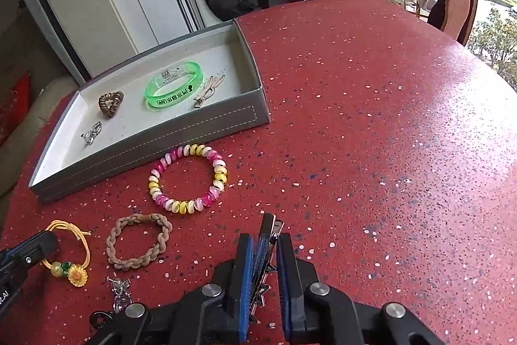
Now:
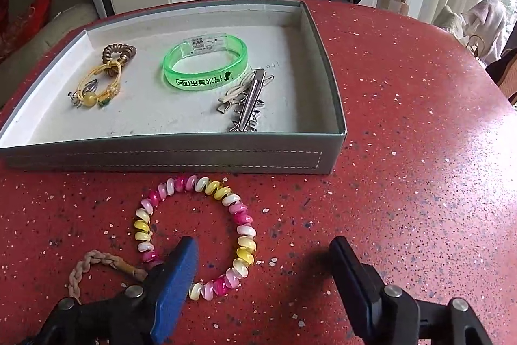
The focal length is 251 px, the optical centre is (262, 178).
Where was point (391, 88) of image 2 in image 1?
[315, 56]
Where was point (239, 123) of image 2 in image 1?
hidden
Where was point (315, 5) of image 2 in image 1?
[250, 18]
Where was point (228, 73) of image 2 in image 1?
[190, 86]
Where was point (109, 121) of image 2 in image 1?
hidden
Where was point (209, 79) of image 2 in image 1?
[178, 94]
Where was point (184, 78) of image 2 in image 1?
[162, 98]
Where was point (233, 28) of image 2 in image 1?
[190, 56]
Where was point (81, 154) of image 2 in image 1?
[102, 161]
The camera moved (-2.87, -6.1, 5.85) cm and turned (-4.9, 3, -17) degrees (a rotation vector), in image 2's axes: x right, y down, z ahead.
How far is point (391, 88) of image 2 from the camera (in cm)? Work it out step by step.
Match in image 1: (315, 56)
Lens distortion: too large to triangulate
Depth by eye ~ 20.0 cm
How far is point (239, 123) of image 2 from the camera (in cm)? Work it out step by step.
Match in image 1: hidden, so can't triangulate
Depth by eye ~ 15.8 cm
